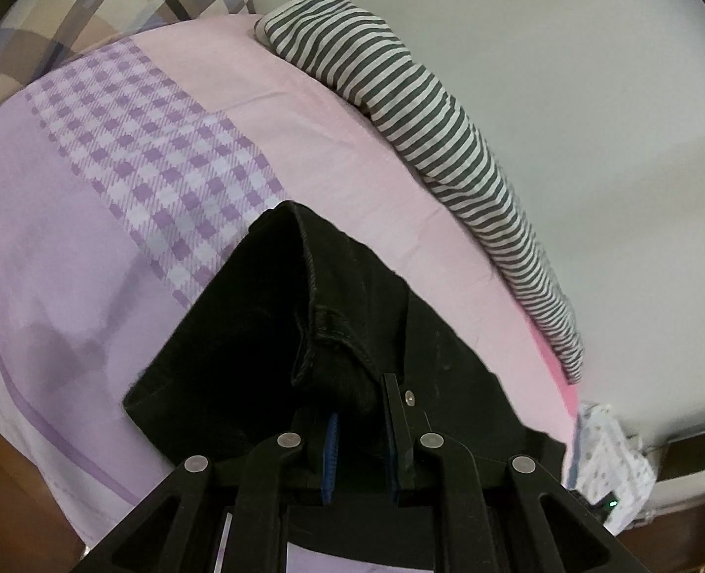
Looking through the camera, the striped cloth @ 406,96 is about 31.6 centimetres away.
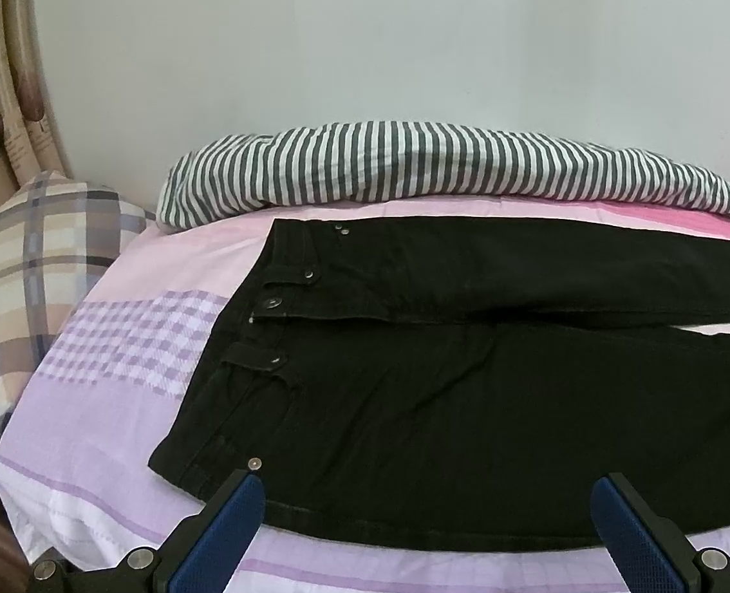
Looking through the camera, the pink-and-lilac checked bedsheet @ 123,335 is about 40.0 centimetres away.
